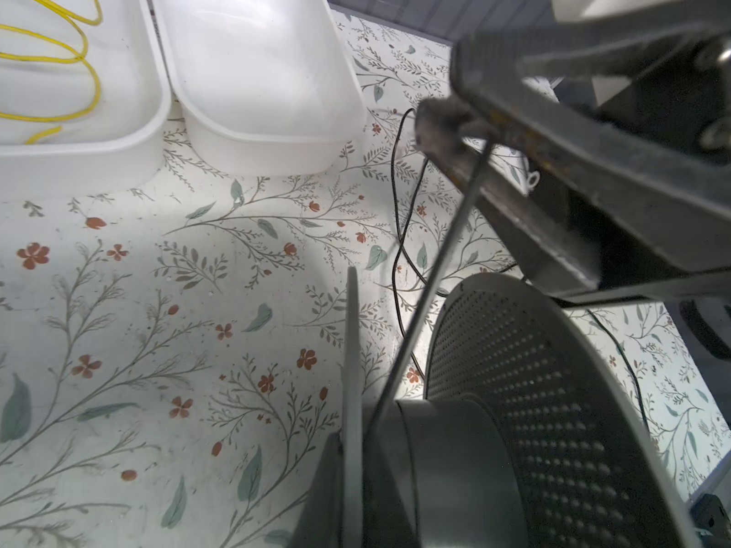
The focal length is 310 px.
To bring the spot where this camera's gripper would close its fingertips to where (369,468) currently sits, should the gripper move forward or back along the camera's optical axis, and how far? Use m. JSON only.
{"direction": "back", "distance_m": 0.017}

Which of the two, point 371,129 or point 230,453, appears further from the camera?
point 371,129

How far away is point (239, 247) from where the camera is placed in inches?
10.20

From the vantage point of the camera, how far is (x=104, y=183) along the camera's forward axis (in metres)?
0.208

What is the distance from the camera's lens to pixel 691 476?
43.0 cm

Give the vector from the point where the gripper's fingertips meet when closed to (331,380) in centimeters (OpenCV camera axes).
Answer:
(-2.4, 3.2, 16.3)

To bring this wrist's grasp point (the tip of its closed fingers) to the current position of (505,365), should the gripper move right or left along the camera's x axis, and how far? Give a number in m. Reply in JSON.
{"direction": "right", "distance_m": 0.061}

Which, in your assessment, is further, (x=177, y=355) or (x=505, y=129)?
(x=177, y=355)

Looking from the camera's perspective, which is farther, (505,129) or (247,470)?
(247,470)

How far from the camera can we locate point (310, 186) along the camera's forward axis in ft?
1.028

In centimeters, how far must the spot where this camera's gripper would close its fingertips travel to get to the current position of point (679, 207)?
10.2

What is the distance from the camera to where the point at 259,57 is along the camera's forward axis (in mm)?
336

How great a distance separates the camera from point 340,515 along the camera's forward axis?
2.52 inches

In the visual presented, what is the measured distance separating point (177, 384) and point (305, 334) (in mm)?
98

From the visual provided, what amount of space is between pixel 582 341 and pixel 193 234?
0.259 m

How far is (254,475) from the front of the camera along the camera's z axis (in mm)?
210

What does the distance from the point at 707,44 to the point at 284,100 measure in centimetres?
32.9

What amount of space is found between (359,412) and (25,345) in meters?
0.230

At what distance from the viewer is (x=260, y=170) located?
27.2 cm

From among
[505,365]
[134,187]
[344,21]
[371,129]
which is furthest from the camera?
[344,21]

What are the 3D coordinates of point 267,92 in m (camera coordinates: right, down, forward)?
(-0.106, -0.183, 0.325)

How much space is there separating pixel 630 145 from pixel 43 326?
0.294 m

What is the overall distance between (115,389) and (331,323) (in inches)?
6.21

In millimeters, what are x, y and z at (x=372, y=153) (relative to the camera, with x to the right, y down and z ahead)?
(7, -135, 370)

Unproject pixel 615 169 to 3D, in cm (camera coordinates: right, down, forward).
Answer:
(5.7, -2.2, 7.3)

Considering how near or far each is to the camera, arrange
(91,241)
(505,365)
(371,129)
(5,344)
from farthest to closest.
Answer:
(371,129)
(91,241)
(5,344)
(505,365)

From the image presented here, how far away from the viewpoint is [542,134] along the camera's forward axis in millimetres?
74
